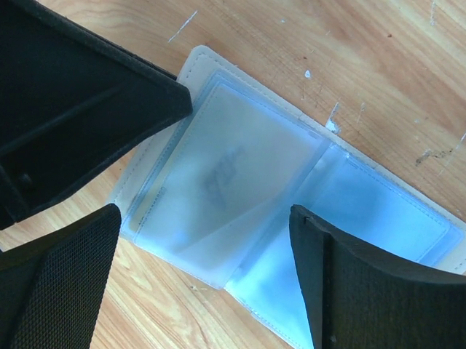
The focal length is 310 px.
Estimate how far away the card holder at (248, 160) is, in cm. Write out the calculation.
Actual size ≈ 10.4 cm
Edges: (238, 299), (344, 142)
Size in pixels = sqrt((344 - 238)^2 + (299 - 142)^2) = 189 px
Depth = focal length * actual size / size in pixels = 310 * 10.4 / 189 = 17.1 cm
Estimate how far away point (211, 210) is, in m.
0.166
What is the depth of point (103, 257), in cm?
12.7
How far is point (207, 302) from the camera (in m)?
0.187
